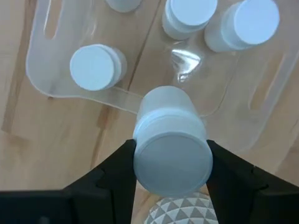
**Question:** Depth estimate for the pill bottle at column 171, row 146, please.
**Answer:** 3.5in

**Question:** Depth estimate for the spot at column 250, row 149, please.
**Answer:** 11.1in

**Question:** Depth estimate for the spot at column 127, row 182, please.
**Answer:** 3.1in

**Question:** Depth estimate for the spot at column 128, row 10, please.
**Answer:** 9.3in

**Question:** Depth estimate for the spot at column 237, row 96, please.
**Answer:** 10.4in

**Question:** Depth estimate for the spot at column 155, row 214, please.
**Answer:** 9.7in

